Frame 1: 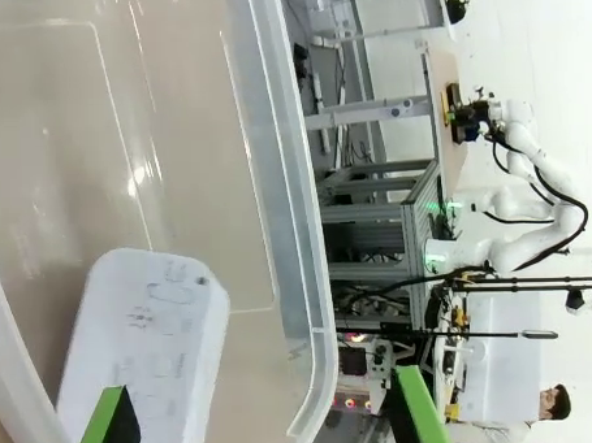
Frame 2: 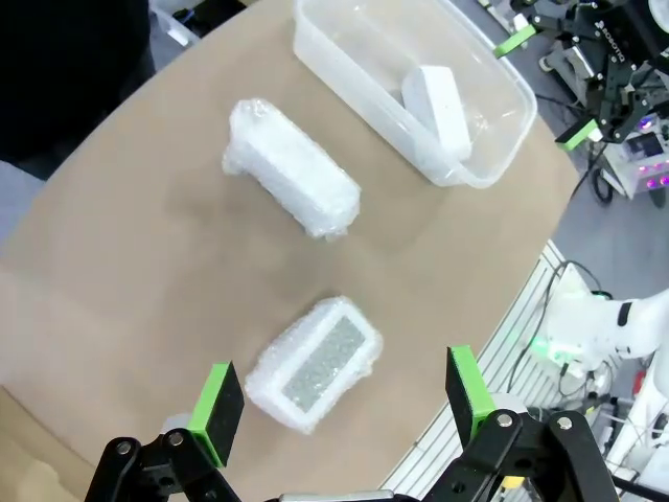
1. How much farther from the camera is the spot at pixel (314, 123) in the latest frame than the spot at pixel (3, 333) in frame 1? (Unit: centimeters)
36.3
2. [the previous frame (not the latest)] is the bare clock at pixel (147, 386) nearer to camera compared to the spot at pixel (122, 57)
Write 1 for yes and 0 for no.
1
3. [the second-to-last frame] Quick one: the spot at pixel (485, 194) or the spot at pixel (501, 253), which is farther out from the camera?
spot at pixel (485, 194)
